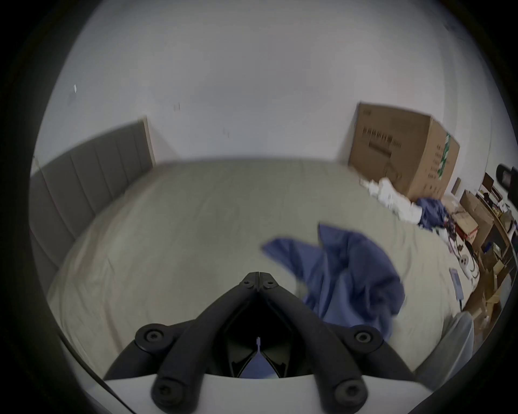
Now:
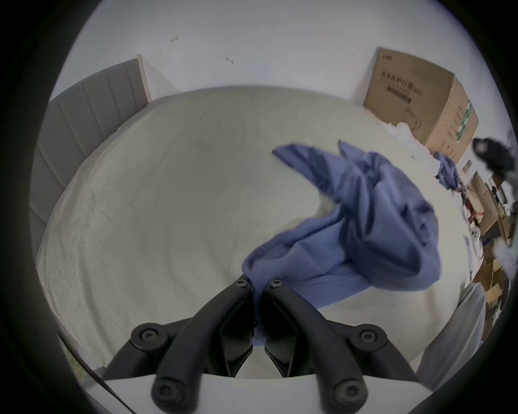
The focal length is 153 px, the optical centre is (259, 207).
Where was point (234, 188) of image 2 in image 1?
[232, 283]
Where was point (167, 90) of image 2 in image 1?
[169, 155]
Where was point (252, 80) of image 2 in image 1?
[246, 151]
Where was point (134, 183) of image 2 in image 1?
[151, 268]
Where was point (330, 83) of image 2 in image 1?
[316, 147]
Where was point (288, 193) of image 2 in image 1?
hidden
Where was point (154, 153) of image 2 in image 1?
[165, 239]
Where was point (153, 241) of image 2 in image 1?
[175, 320]
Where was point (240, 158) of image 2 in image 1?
[236, 254]
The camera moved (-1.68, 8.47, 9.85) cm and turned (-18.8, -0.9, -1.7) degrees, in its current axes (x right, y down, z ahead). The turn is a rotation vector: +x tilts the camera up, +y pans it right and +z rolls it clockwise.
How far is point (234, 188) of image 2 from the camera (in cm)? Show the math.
Match in image 1: (232, 283)
Lens distortion: too large to triangulate
Depth by eye ≈ 23.6 cm
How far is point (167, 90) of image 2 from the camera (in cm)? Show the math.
Match in image 1: (169, 155)
Lens distortion: too large to triangulate
Depth by eye ≈ 70.7 cm
